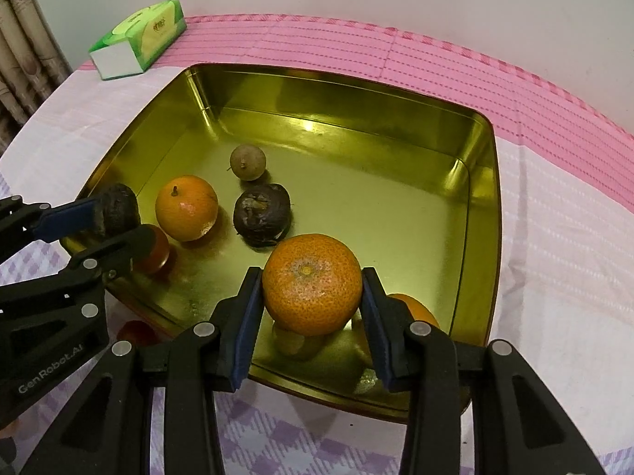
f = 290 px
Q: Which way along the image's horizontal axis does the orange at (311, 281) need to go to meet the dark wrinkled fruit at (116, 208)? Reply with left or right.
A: left
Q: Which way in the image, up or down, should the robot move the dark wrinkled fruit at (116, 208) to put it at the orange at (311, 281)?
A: down
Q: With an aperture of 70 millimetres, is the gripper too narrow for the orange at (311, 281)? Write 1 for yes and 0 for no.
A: 0
